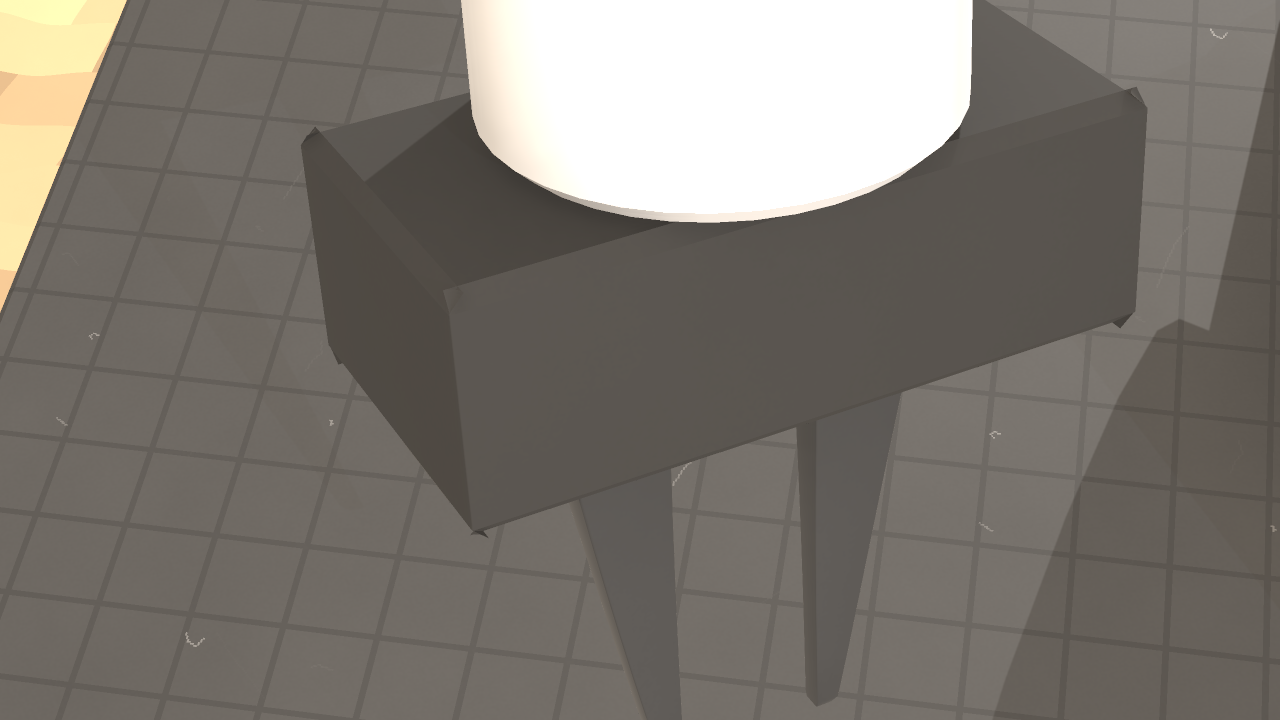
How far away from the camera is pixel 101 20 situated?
159.0 cm

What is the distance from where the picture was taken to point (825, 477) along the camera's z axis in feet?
1.270

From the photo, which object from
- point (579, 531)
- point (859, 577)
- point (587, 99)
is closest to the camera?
point (587, 99)

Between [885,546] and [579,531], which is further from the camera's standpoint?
[885,546]

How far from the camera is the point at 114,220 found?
1.949ft

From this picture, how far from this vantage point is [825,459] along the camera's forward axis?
385 mm

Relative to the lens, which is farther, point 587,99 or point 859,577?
point 859,577

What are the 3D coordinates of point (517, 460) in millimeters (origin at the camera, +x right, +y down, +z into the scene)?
(-16, 13, 328)

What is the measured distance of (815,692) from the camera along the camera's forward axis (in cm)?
41.0

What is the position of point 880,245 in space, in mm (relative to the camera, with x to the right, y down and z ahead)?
(32, -15, 339)

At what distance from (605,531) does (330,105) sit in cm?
26.6

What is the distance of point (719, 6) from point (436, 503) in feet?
0.830

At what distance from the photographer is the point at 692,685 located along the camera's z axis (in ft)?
1.681

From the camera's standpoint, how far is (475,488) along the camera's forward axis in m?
0.327

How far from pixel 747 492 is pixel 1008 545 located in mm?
55

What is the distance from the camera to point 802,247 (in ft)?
1.093

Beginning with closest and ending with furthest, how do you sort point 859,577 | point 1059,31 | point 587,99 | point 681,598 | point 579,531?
point 587,99 → point 579,531 → point 859,577 → point 681,598 → point 1059,31

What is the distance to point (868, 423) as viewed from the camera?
38.5 centimetres

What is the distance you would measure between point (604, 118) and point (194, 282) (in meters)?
0.282

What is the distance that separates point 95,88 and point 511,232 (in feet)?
1.053

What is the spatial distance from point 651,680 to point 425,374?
83 mm

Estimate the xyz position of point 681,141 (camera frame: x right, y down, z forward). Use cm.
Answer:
(0.5, -2.7, 31.5)

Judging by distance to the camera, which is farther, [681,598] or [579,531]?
[681,598]
